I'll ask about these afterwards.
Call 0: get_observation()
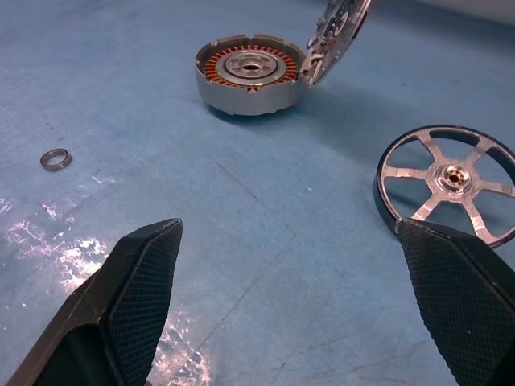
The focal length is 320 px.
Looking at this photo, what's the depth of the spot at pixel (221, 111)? 284 mm.
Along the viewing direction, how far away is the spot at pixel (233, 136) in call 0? 262 mm.
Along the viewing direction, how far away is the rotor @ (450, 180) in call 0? 196 mm.
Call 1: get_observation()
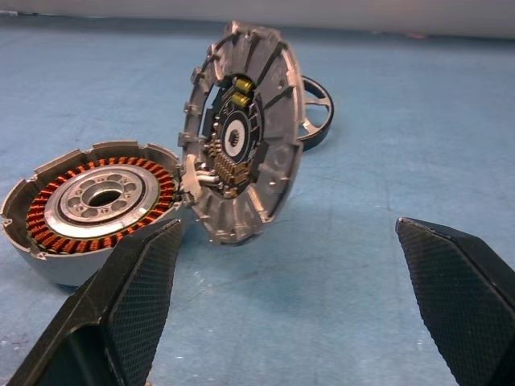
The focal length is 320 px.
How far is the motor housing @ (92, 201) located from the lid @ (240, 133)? 104 mm.
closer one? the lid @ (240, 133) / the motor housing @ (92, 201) The lid.
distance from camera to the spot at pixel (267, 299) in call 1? 168 mm.
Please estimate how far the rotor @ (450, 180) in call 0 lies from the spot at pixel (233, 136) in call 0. 158 mm.
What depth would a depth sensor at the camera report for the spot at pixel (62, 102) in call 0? 288 mm.
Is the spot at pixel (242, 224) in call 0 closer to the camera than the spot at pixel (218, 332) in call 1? Nope.
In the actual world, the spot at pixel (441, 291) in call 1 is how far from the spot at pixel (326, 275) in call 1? 102 mm.
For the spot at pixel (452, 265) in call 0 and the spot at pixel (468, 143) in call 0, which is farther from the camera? The spot at pixel (468, 143) in call 0.
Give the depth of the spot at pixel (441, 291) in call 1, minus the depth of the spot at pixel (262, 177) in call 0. -153 mm.
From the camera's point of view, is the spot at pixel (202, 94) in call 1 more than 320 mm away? Nope.
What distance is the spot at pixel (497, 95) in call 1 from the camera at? 355 mm.
